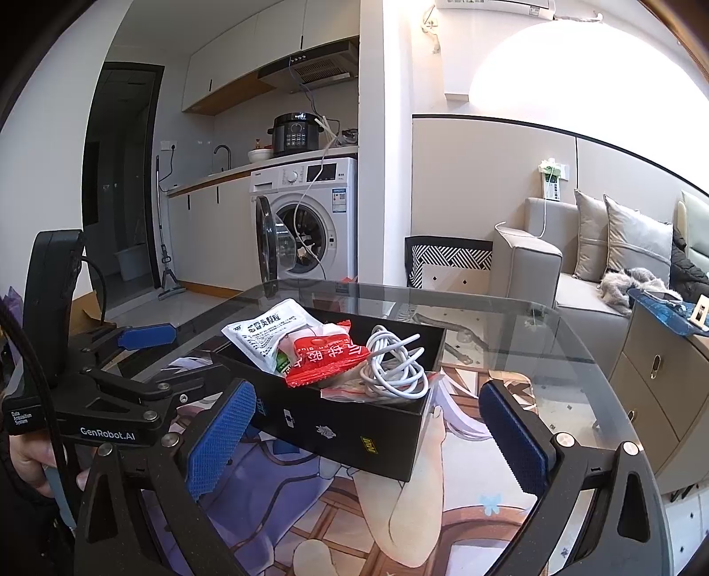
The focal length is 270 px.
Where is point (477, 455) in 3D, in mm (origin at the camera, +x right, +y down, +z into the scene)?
(90, 122, 187)

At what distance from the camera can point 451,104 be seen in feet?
4.208

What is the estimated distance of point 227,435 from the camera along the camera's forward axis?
3.07 inches

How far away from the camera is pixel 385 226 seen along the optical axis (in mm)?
1167

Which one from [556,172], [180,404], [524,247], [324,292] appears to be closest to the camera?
[180,404]

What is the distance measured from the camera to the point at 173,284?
1946mm

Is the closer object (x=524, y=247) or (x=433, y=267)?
(x=524, y=247)

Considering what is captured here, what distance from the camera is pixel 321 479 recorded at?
172 mm

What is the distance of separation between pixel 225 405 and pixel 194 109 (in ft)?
9.146

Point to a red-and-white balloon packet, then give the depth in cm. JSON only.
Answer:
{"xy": [326, 357], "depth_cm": 17.6}

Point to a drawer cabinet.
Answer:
[656,368]

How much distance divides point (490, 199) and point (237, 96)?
2.149m

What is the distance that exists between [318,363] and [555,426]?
0.767ft

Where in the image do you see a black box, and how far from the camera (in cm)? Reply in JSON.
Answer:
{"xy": [355, 432], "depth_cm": 16.5}

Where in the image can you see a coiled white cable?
[395, 366]

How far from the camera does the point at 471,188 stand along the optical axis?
140.7cm

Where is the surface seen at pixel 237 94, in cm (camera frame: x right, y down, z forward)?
(-108.3, -176.7, 154.5)

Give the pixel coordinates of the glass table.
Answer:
[550, 355]

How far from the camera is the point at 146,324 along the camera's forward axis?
1.386m

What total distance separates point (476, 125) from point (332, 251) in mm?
1144

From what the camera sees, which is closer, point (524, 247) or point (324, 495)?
point (324, 495)

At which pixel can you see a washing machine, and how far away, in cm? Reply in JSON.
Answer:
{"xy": [310, 217], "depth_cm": 123.4}

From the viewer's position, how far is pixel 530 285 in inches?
30.99
